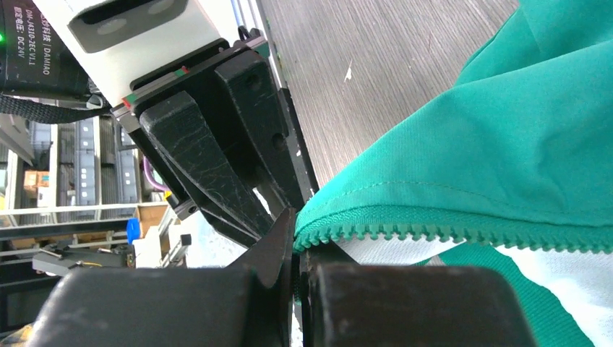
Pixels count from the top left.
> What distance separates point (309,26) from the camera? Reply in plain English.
The depth at point (309,26) is 38.5 cm.
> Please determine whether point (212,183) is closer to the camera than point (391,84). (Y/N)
Y
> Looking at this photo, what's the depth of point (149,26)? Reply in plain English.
Along the camera's viewing axis, point (149,26) is 12.3 cm out.
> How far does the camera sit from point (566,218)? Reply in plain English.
The depth at point (566,218) is 11.0 cm.
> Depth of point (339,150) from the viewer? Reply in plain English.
Seen from the camera, point (339,150) lies at a depth of 34.3 cm.
